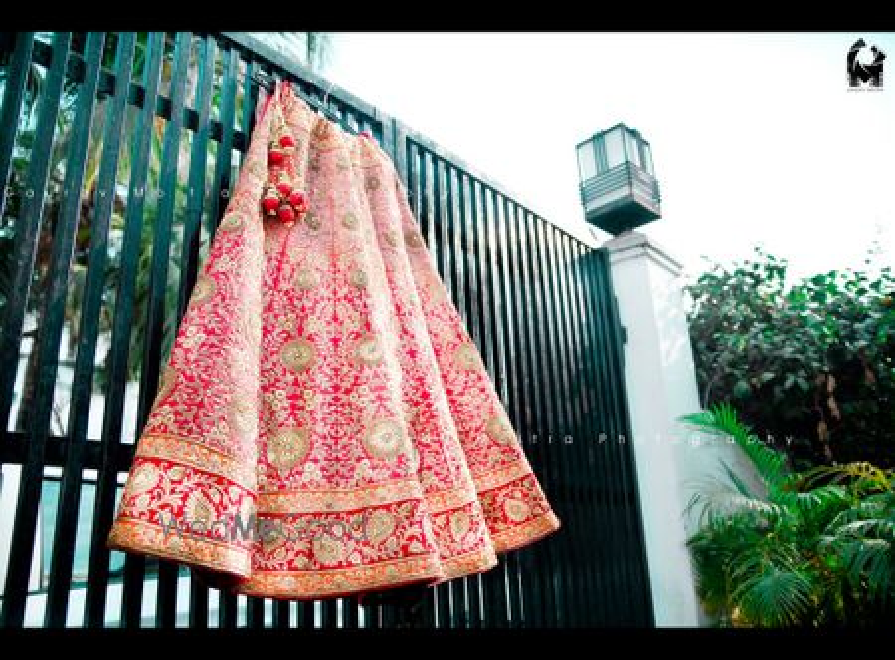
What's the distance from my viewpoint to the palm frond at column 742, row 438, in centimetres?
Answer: ~327 cm
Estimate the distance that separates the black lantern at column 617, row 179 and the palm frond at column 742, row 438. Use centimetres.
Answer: ~110 cm
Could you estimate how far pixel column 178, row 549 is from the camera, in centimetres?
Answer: ~155 cm
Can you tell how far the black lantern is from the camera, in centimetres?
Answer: ~355 cm
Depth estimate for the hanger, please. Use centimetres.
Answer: ~232 cm
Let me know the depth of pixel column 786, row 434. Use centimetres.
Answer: ~405 cm
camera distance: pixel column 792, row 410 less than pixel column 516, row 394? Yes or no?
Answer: No
